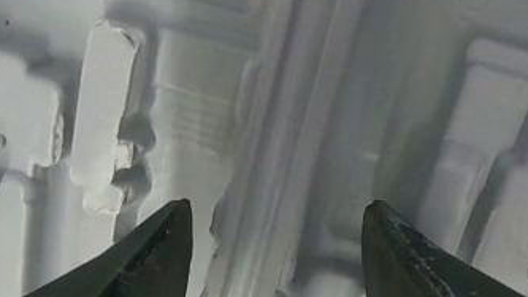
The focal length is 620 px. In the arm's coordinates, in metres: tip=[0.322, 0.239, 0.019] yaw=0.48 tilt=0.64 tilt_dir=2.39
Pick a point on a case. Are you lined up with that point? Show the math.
Case: at (84, 16)
Spot straight below the gripper: (275, 216)
Error right in the picture ≈ -0.054 m
Error up in the picture ≈ 0.045 m
Picture right, in the arm's axes = (cos(yaw), sin(yaw)) = (cos(0.48), sin(0.48)) = (0.887, 0.462)
Picture up, in the arm's axes = (-sin(yaw), cos(yaw)) = (-0.462, 0.887)
Move = error right × picture right + error up × picture up = -0.054 × (0.887, 0.462) + 0.045 × (-0.462, 0.887) = (-0.069, 0.015) m
Target = tip + move = (0.322, 0.239) + (-0.069, 0.015) = (0.253, 0.254) m
Length of the move = √((-0.069)² + 0.015²) = 0.071 m
Lined up (within 0.02 m)? 0.071 ≥ 0.02, so no
